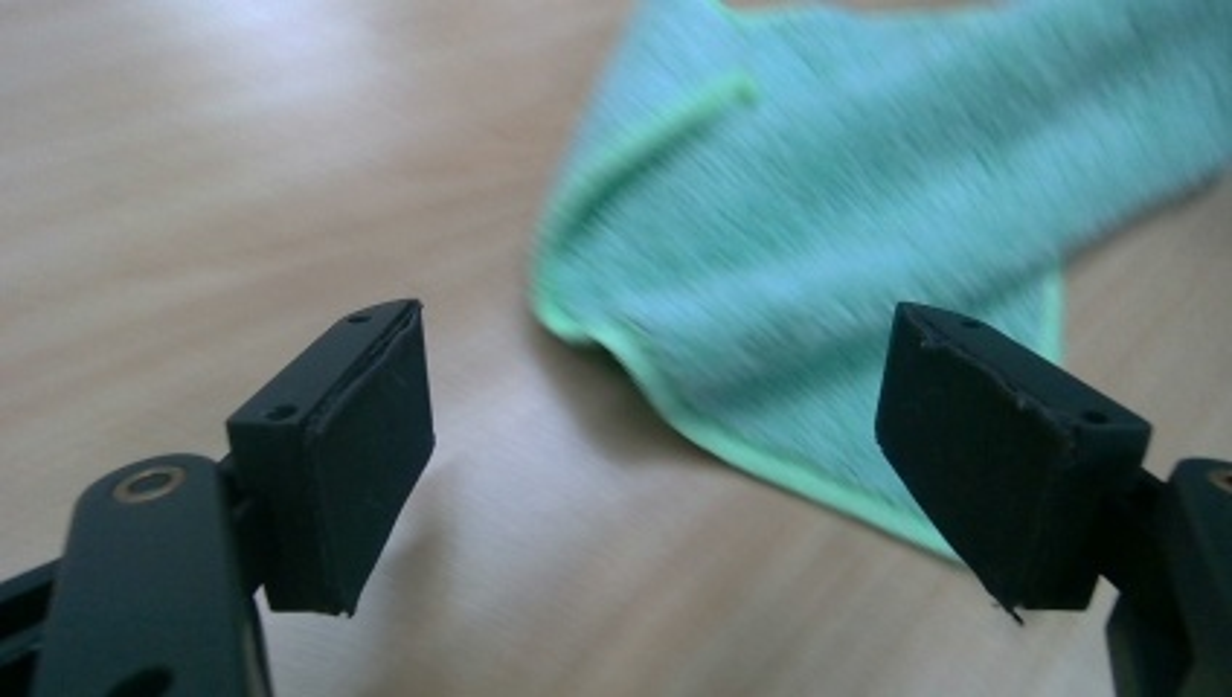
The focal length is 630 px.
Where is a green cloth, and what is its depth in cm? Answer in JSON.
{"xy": [858, 219], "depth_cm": 16.4}
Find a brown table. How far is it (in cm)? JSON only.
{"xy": [216, 161], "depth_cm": 15.3}
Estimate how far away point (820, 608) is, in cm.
12.7
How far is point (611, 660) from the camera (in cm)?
11.6
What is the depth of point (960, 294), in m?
0.160
